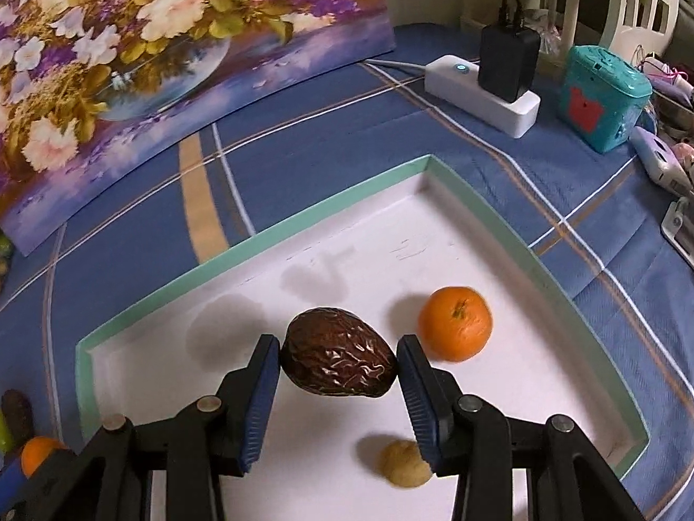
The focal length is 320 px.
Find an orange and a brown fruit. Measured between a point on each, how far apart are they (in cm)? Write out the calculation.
Orange: at (455, 320), depth ≈ 14.5 cm
Brown fruit: at (332, 353), depth ≈ 10.8 cm
Difference in the image plane ≈ 5.8 cm
Depth difference = 14.5 - 10.8 = 3.7 cm
Distance = √(difference in the image plane² + depth difference²) = √(5.8² + 3.7²) = 6.9 cm
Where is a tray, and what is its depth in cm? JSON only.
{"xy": [311, 512], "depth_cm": 13.4}
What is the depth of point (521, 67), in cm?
19.6
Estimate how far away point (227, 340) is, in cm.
19.5
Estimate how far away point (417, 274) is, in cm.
19.6
